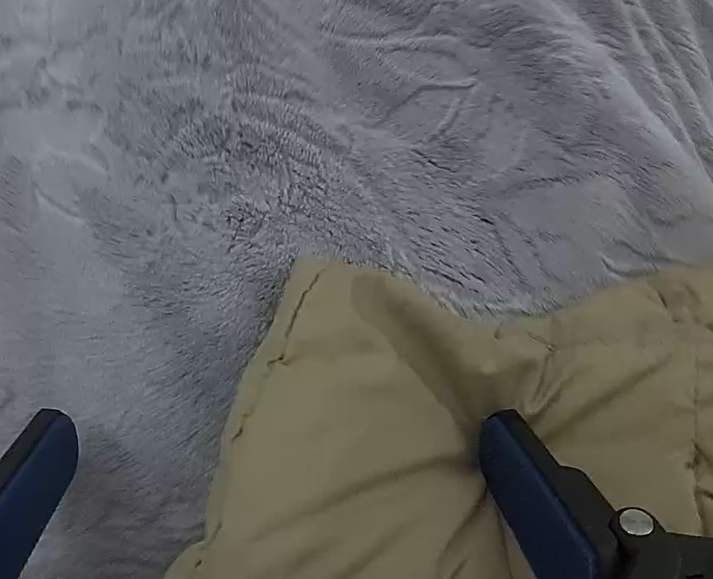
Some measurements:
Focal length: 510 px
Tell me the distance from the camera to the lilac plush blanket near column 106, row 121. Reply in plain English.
The lilac plush blanket near column 106, row 121 appears at a camera distance of 0.119 meters.

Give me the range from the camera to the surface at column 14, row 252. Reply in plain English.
The surface at column 14, row 252 is at a depth of 0.105 meters.

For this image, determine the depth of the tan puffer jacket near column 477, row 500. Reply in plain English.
The photo places the tan puffer jacket near column 477, row 500 at a depth of 0.117 meters.

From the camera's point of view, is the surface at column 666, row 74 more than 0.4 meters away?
no

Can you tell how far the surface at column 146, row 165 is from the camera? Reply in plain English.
The surface at column 146, row 165 has a depth from the camera of 0.120 meters.

